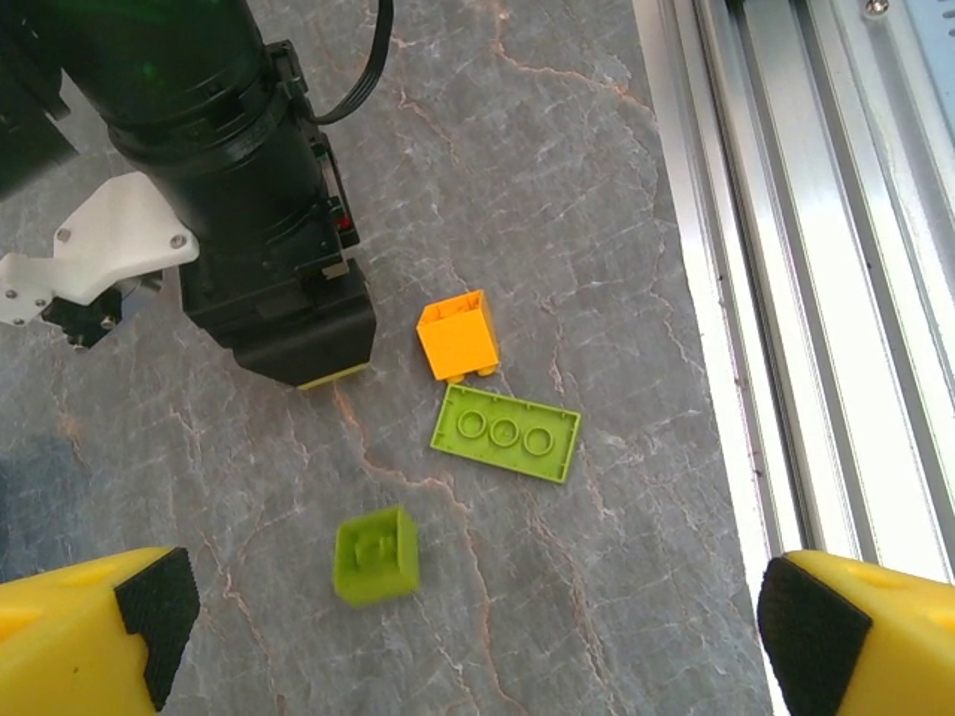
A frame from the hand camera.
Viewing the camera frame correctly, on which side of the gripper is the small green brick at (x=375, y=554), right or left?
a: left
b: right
a

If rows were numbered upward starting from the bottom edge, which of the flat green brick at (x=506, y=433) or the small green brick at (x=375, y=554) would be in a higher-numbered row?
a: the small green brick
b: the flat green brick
b

